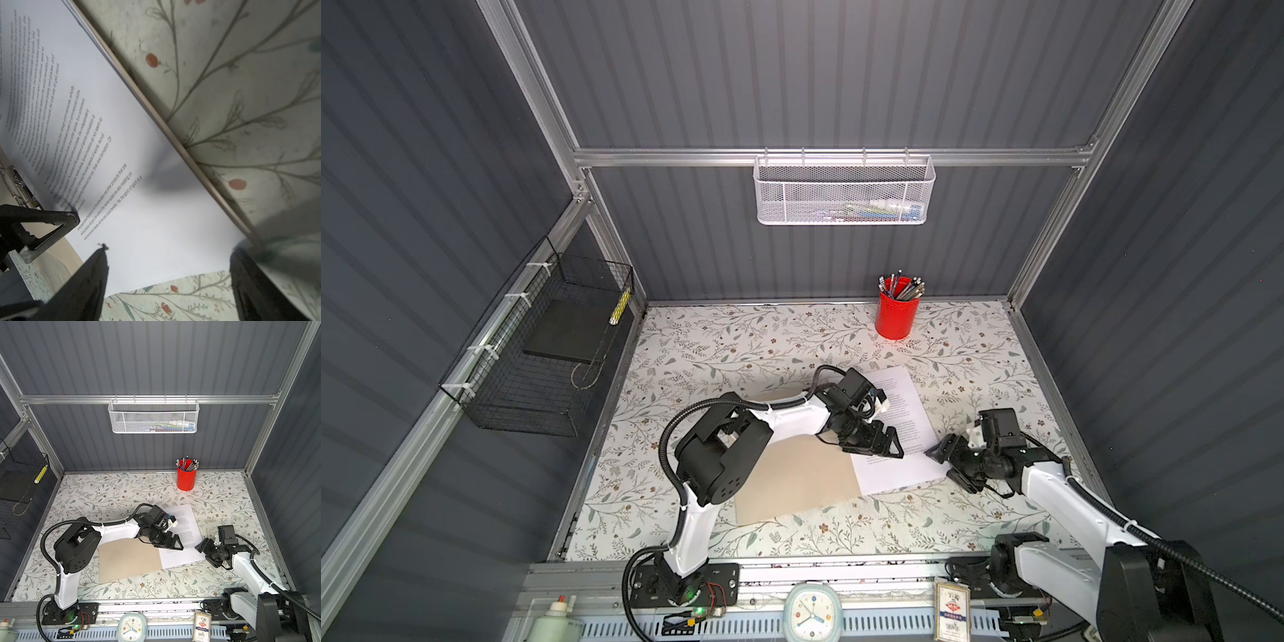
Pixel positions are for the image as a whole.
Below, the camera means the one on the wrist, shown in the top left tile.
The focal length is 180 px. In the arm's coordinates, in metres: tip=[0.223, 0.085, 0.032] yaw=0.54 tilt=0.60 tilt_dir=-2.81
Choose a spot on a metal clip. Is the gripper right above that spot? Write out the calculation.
Metal clip: at (14, 178)
Going straight down, the gripper lands at: (188, 232)
Gap right in the image ≈ -0.284 m
Gap up in the image ≈ -0.040 m (measured parallel to the ground, though from here the point appears above the landing spot)
Image right, in the arm's axes = (cos(yaw), sin(yaw)) = (cos(0.54), sin(0.54)) = (0.858, 0.514)
Image up, in the arm's axes = (-sin(yaw), cos(yaw)) = (-0.514, 0.858)
Move = gap right × image right + gap up × image up = -0.284 × (0.858, 0.514) + (-0.040) × (-0.514, 0.858) = (-0.223, -0.180) m
New position = tip + move = (0.223, 0.085) + (-0.223, -0.180) = (0.000, -0.095) m
Length of the move = √((-0.223)² + (-0.180)²) = 0.287 m
Lined up (within 0.02 m)? 0.287 ≥ 0.02, so no
